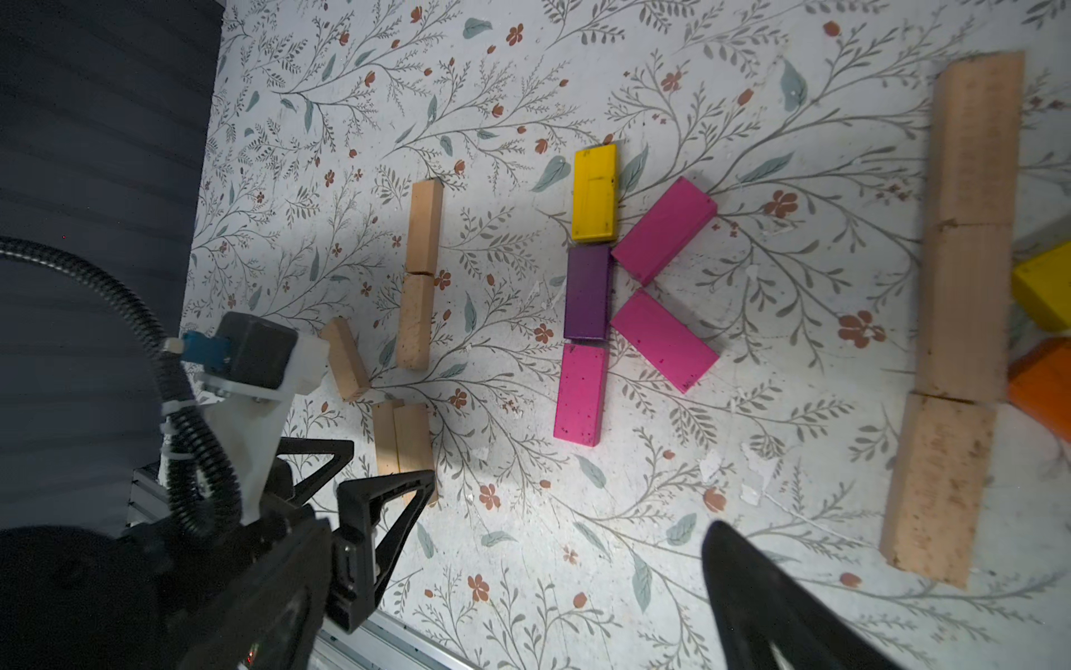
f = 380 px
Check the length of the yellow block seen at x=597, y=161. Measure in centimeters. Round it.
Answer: 6 cm or so.
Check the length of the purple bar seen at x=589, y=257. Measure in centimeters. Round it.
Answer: 6 cm or so.
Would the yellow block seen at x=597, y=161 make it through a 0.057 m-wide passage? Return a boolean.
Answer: True
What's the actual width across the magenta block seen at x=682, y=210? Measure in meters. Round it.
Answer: 0.03 m
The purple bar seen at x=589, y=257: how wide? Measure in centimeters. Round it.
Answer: It's about 3 cm across.
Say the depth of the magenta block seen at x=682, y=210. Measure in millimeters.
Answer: That's 231 mm.
